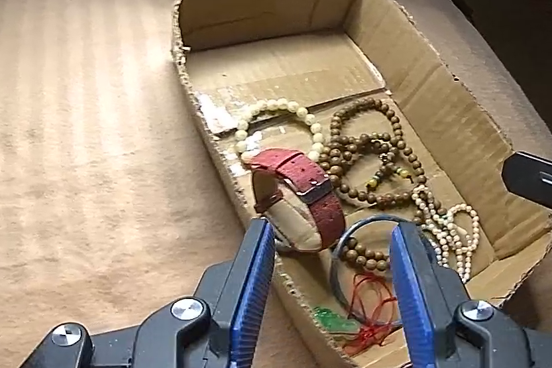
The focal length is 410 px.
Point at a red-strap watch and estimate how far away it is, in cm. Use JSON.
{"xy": [278, 166], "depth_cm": 20.0}
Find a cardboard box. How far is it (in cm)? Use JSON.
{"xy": [322, 40], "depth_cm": 34.8}
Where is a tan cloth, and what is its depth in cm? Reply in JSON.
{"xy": [75, 199], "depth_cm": 20.9}
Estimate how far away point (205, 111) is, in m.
0.267
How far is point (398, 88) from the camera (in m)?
0.329
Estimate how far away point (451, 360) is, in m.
0.064
